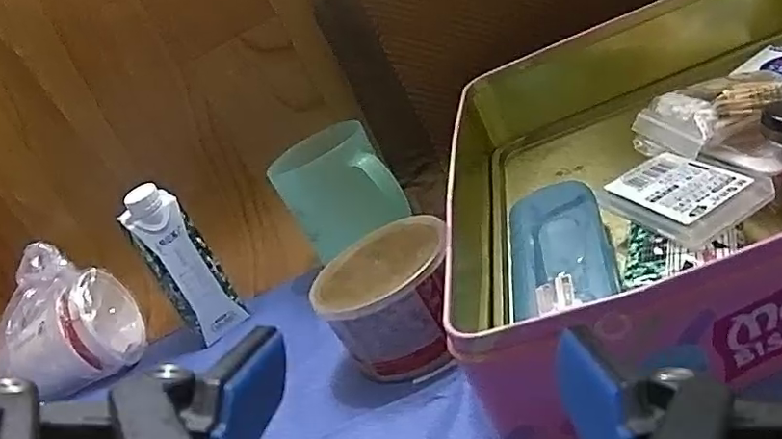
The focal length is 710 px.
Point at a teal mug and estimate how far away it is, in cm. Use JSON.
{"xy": [331, 180], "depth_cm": 43.5}
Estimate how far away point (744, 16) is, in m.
0.43
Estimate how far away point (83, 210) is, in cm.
52.5
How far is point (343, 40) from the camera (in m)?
0.49
